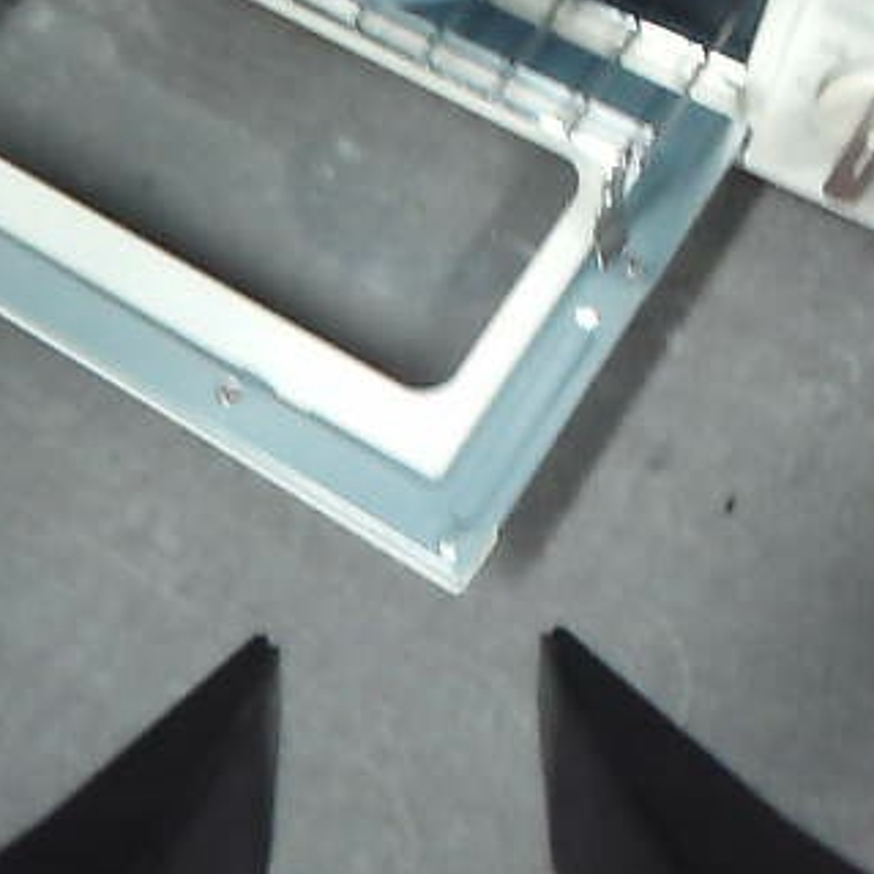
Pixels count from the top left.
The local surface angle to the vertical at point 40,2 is 89 deg.
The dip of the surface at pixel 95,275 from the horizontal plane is 24 deg.
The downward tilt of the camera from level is 72 deg.
